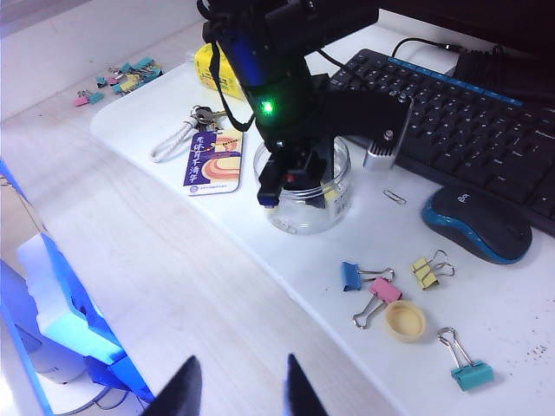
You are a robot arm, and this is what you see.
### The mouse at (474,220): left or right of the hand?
Right

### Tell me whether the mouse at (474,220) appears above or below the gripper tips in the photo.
Above

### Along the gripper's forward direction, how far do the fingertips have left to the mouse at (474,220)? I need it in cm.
24.0 centimetres

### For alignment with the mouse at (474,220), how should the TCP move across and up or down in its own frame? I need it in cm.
Right: 17.7 centimetres, then down: 11.6 centimetres

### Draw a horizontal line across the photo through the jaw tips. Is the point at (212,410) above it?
No

